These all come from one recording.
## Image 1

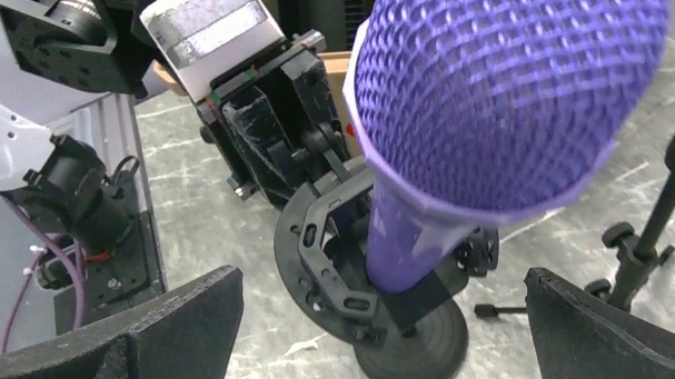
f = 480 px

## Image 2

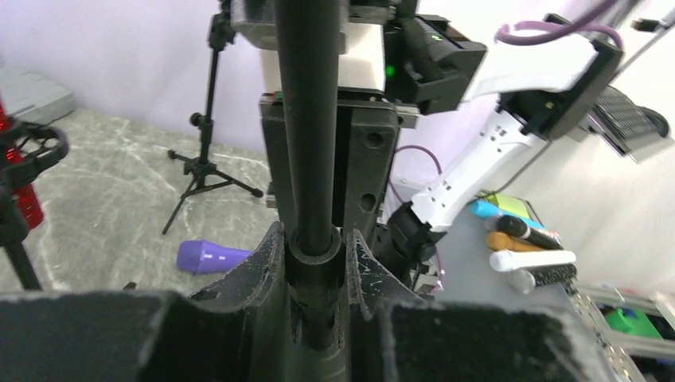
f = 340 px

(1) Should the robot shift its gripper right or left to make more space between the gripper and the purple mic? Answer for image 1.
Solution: left
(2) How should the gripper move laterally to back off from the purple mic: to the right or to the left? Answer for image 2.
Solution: right
